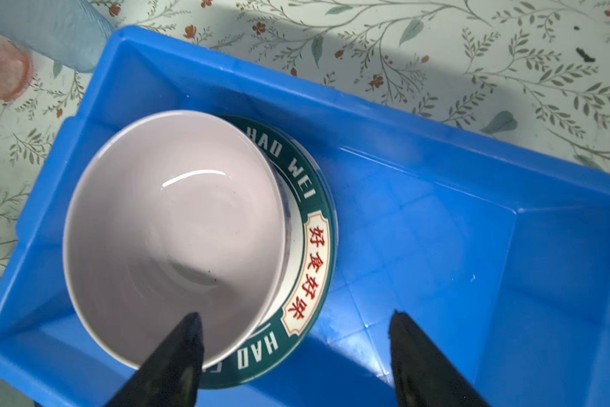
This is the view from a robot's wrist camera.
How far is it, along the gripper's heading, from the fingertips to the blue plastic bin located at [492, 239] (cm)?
12.9cm

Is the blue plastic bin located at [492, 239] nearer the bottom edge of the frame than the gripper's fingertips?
no

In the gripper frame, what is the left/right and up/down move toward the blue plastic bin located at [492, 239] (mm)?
167mm right, 76mm down

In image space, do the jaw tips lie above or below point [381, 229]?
below

